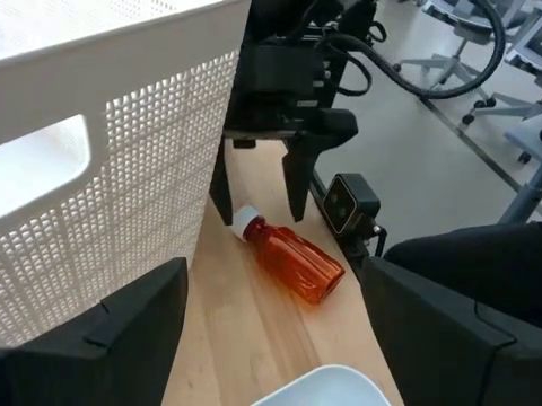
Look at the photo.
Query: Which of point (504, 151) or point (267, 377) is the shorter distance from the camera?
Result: point (267, 377)
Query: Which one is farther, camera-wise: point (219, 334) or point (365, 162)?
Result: point (365, 162)
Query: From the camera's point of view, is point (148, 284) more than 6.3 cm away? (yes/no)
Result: Yes
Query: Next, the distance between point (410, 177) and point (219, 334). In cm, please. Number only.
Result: 175.3
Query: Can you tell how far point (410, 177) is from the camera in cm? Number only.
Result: 185.2
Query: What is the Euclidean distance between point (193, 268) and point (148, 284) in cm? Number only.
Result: 22.8
